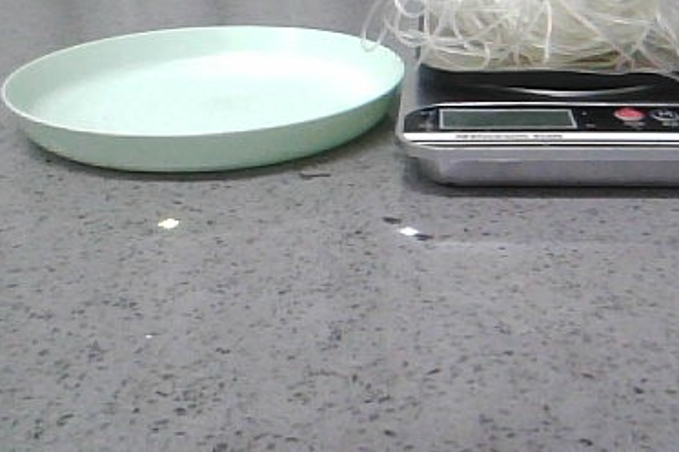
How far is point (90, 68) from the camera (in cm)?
47.1
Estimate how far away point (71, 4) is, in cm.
82.7
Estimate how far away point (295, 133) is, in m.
0.36
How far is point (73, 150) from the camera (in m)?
0.36
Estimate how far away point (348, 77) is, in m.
0.49
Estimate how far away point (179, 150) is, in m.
0.35
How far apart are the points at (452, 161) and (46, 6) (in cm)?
59.9
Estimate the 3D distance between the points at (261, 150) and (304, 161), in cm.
2.2
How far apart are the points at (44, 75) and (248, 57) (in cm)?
11.2
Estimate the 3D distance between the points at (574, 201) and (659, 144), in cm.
3.9
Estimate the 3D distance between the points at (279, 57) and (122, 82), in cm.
8.6
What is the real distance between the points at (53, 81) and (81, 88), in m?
0.02
